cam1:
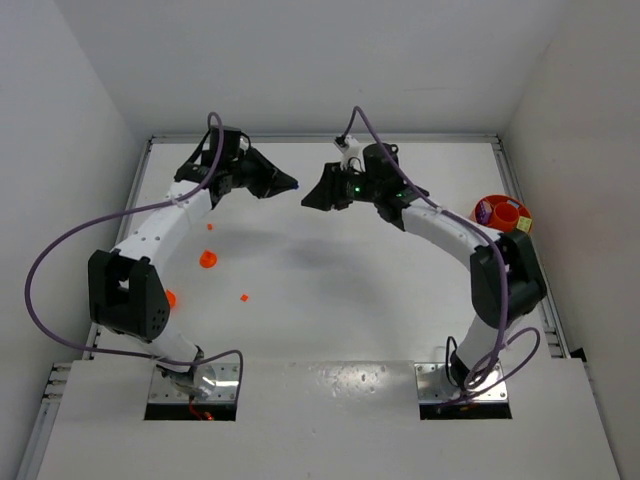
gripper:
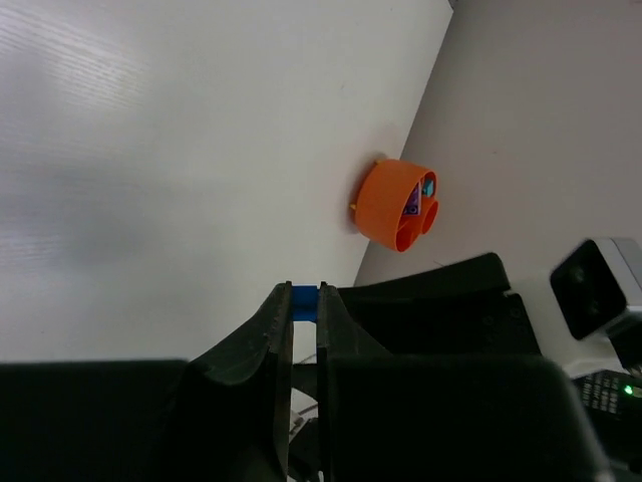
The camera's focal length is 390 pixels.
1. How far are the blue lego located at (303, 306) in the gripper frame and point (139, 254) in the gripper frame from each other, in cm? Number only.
26.2
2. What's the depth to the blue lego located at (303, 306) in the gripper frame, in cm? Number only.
15.2
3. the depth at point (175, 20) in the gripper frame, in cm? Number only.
29.9
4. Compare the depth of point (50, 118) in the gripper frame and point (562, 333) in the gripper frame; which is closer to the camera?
point (562, 333) in the gripper frame
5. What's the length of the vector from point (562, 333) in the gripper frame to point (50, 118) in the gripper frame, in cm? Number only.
33.6
